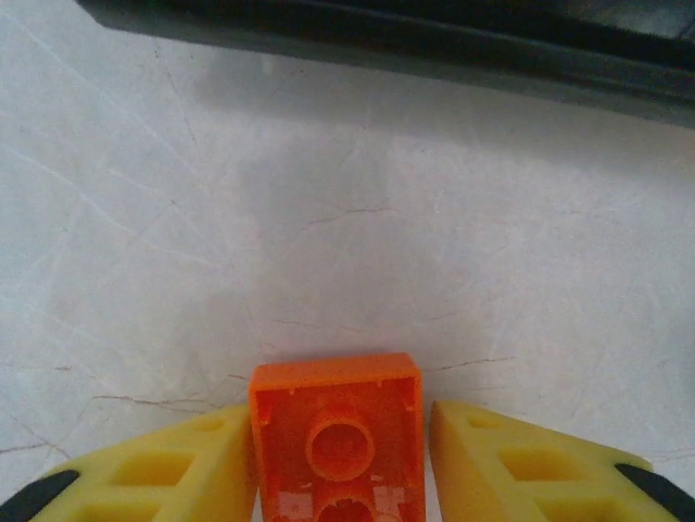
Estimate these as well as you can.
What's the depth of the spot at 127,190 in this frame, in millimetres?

Around 83 millimetres.

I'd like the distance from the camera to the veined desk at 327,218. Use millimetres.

Around 86 millimetres.

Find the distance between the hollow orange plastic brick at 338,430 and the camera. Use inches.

Around 3 inches.

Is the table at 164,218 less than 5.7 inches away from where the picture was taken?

Yes.

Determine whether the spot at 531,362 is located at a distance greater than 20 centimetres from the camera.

No.

